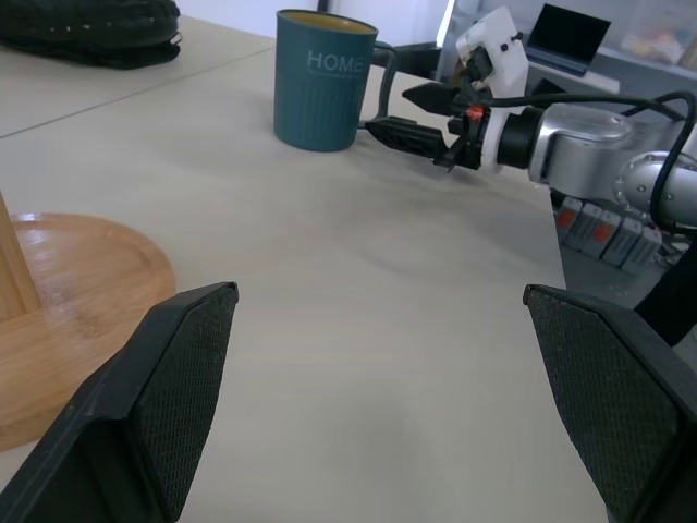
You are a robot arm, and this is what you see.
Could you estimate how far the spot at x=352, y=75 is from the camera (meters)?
0.331 meters
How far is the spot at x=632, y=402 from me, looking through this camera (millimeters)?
66 millimeters
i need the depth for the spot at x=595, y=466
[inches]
2.9 inches
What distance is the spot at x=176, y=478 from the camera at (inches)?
2.7 inches
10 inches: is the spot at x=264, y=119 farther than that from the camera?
Yes
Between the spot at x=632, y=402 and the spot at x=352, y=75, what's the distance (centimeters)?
31.6 centimeters
